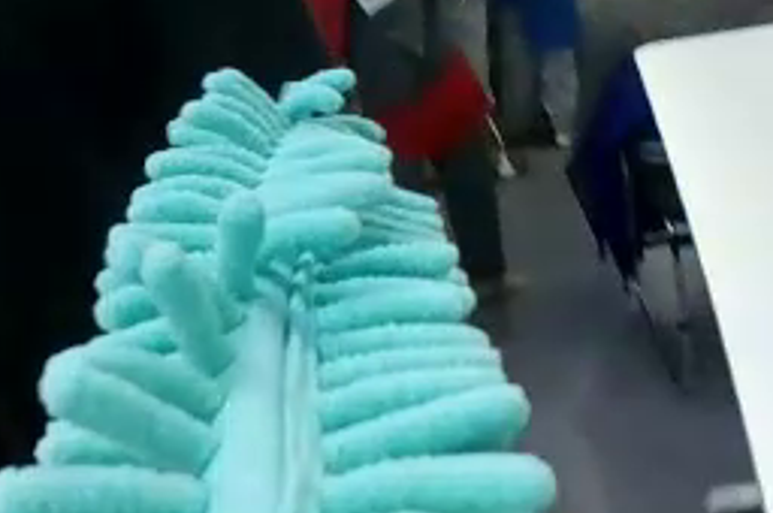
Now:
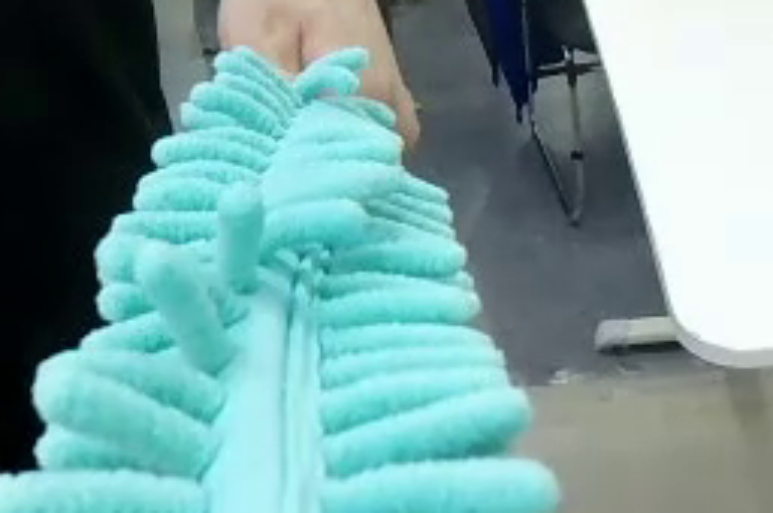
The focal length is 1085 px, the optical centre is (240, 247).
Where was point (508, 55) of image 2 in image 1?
[613, 227]
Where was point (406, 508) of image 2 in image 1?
moved
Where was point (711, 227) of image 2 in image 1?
out of view
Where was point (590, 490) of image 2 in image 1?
out of view
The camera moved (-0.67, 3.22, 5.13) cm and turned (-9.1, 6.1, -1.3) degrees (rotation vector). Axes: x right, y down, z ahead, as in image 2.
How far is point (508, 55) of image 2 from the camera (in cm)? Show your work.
Match in image 1: (613, 227)
Lens distortion: too large to triangulate
Estimated depth ≈ 222.5 cm
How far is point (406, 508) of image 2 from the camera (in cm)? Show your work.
Match in image 1: it moved, so can't triangulate
Estimated depth ≈ 10.4 cm
